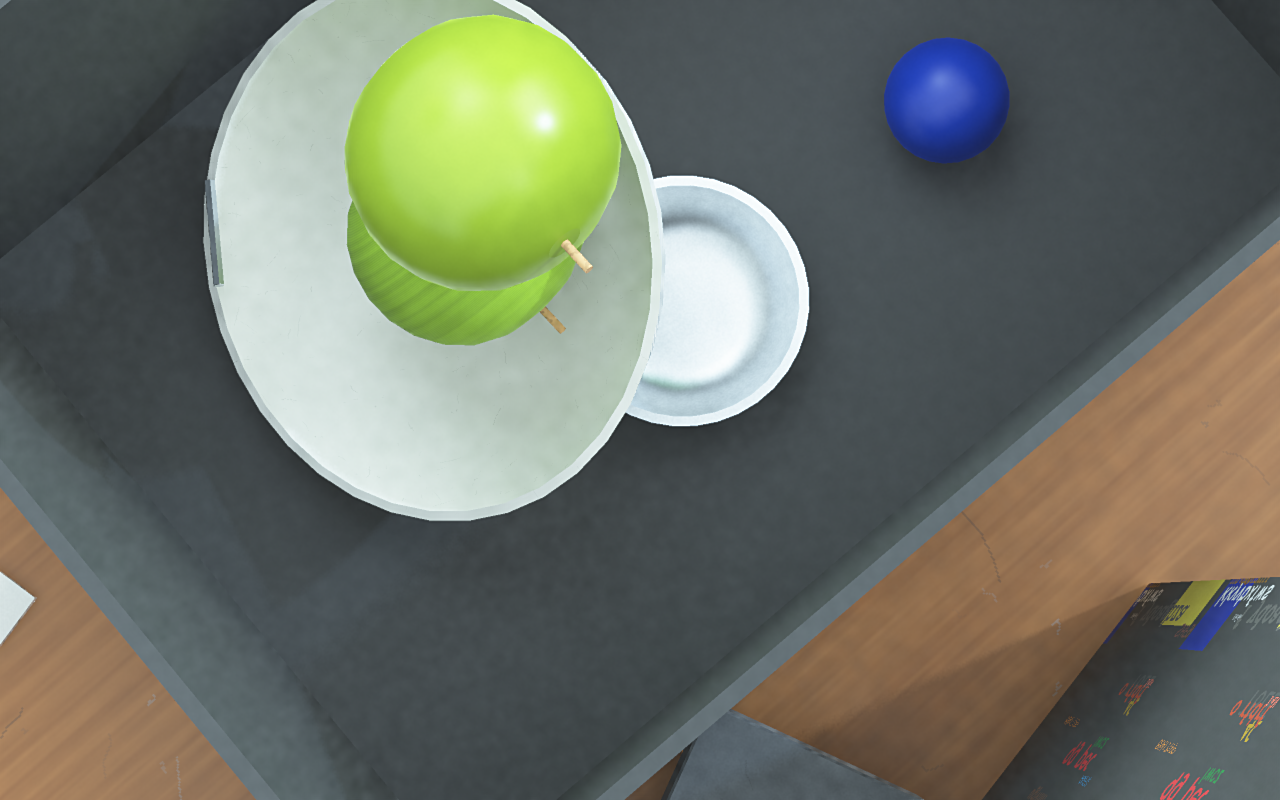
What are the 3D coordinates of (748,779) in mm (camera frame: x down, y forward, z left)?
(115, 693, -33)

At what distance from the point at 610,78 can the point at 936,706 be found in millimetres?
230

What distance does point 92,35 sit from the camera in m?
0.64

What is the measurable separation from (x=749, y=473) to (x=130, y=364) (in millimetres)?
204

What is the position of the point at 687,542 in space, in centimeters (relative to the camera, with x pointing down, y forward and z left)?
(4.6, 73.8, -1.5)

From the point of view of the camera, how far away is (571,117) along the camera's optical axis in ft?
1.93

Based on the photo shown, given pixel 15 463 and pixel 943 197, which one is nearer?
pixel 15 463

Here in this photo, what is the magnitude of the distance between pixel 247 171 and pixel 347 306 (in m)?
0.05

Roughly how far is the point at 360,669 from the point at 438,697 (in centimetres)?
2.7

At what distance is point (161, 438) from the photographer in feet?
2.43

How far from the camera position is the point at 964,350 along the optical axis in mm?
744

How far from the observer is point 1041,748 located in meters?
0.70

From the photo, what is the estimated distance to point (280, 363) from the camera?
0.73m

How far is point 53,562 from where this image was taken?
0.74m

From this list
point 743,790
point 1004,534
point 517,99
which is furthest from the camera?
point 1004,534

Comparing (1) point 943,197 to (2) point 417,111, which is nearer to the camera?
(2) point 417,111

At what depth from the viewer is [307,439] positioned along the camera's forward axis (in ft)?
2.37
